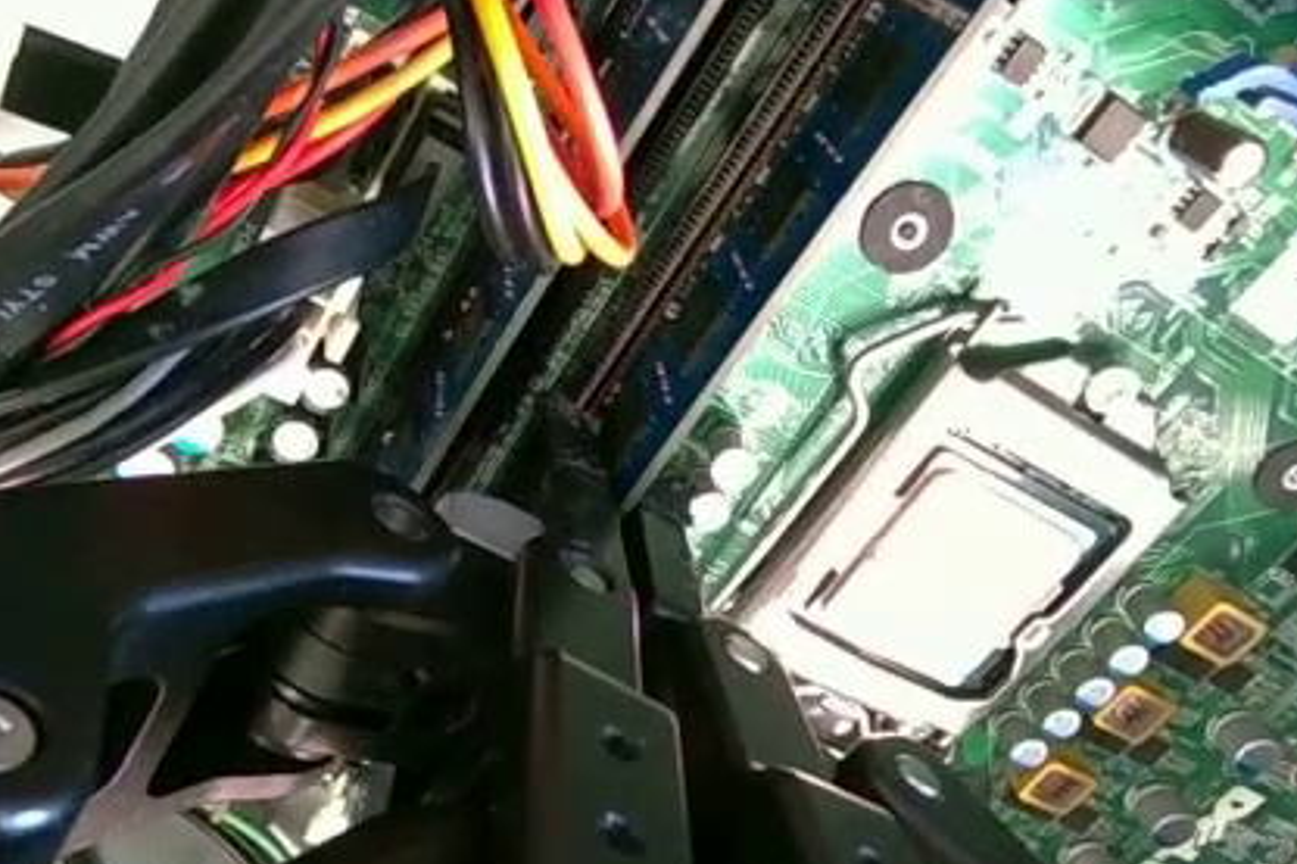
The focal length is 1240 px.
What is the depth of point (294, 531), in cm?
10.4
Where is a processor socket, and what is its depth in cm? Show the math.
Location: (964, 553)
Edge pixels: (820, 685), (1080, 416)
Size in pixels = √((1080 - 820)² + (685 - 416)²) = 374 px
True size ≈ 5.4 cm
Depth = focal length × true size / size in pixels = 1240 × 5.4 / 374 = 17.9 cm
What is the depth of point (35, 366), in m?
0.105
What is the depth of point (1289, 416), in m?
0.173
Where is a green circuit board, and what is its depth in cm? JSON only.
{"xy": [1245, 210], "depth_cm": 15.6}
